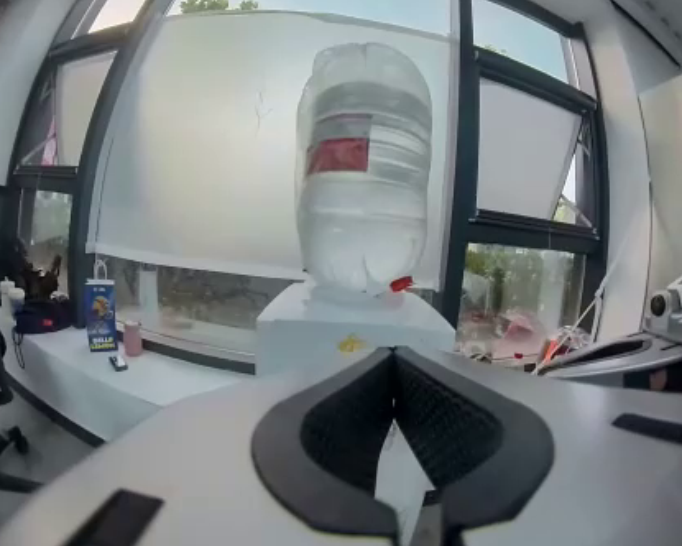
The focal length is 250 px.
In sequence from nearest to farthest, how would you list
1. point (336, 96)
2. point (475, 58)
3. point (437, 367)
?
point (437, 367), point (336, 96), point (475, 58)

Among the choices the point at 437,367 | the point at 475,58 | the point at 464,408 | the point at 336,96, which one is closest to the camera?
the point at 464,408

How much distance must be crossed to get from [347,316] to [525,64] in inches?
57.09

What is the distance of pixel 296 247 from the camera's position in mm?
972

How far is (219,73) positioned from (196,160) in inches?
16.40

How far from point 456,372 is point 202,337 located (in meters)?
1.197

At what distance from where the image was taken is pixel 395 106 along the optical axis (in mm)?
342

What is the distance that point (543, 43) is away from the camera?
797 mm

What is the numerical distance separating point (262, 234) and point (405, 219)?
0.717 m

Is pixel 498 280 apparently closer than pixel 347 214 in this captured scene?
No

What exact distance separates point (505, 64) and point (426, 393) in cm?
141.8

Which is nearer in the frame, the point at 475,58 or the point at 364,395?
the point at 364,395

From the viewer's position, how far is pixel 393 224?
383 mm

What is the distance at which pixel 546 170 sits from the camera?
3.062 feet

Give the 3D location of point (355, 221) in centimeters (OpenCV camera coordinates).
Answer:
(2.1, -7.9, 37.5)

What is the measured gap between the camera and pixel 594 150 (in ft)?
2.662

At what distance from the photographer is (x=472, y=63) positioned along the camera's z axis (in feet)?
2.495

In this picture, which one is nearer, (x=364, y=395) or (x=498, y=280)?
(x=364, y=395)

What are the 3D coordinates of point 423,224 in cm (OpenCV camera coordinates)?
(14.6, -8.5, 42.1)

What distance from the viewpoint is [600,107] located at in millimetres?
730

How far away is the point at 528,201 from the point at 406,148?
1.011 metres

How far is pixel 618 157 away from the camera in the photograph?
0.705 meters

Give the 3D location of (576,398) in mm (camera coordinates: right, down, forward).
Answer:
(56, 35, 44)
